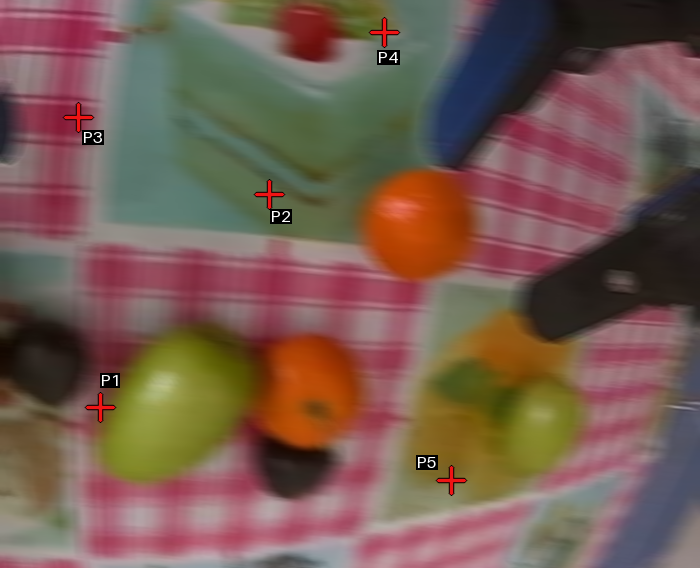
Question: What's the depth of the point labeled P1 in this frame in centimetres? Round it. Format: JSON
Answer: {"result_cm": 14}

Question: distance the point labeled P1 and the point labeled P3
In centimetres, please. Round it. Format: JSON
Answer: {"result_cm": 9}

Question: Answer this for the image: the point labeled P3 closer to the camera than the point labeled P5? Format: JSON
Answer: {"result": true}

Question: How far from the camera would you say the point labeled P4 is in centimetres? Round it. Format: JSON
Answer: {"result_cm": 16}

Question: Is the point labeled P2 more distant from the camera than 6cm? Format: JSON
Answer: {"result": true}

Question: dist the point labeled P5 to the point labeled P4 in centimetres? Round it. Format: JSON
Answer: {"result_cm": 19}

